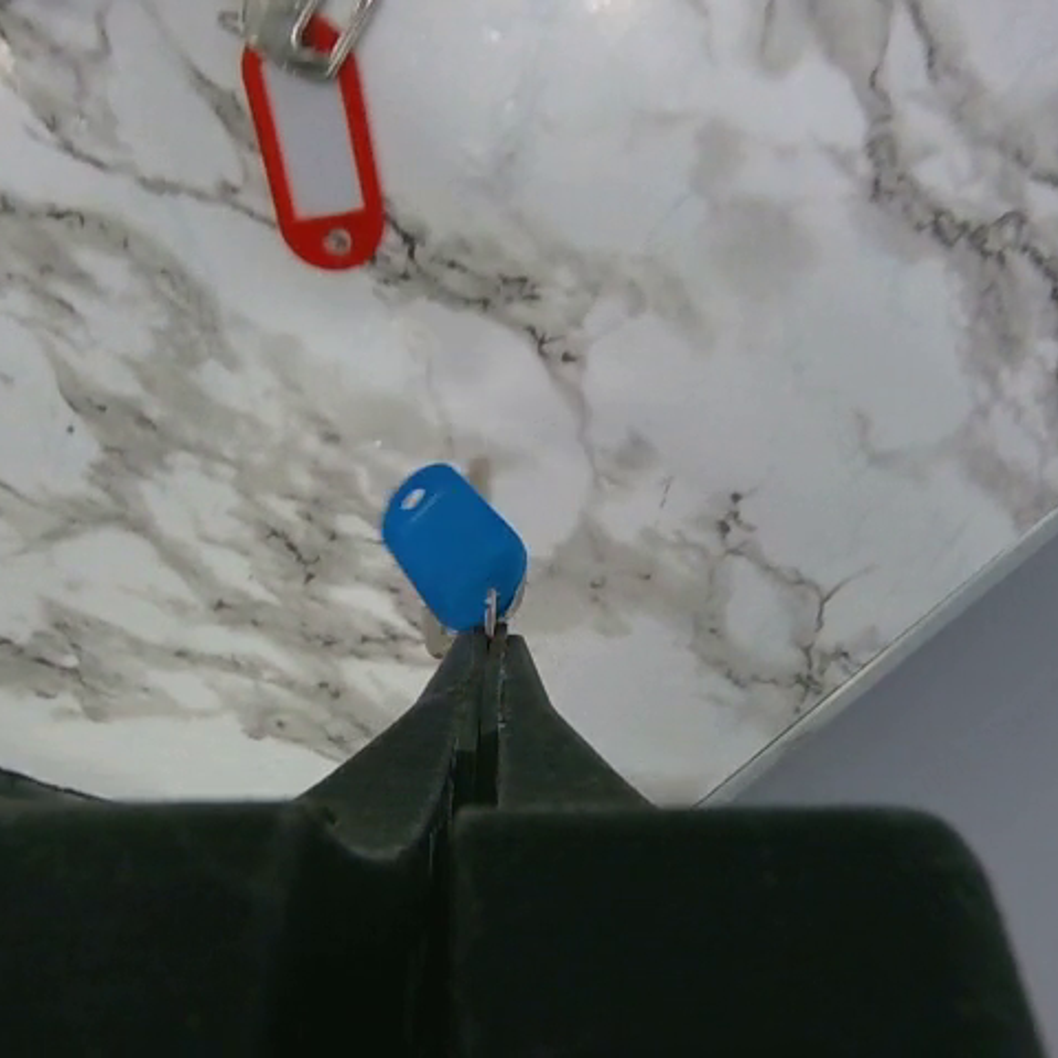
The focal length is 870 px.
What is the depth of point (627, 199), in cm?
19.1
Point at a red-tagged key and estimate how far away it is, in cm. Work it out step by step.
Position in the image: (314, 131)
Edges: (265, 164), (371, 143)
Apparent span = √((371 - 265)² + (164 - 143)²) = 108 px
Real span ≈ 2.2 cm
Depth = focal length · real span / apparent span = 870 · 2.2 / 108 = 17.7 cm
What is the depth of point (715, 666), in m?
0.280
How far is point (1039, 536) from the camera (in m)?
0.272
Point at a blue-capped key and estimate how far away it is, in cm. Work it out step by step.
Position in the image: (457, 549)
Edges: (415, 583), (493, 512)
Apparent span = √((493 - 415)² + (583 - 512)²) = 105 px
Real span ≈ 2.0 cm
Depth = focal length · real span / apparent span = 870 · 2.0 / 105 = 16.6 cm
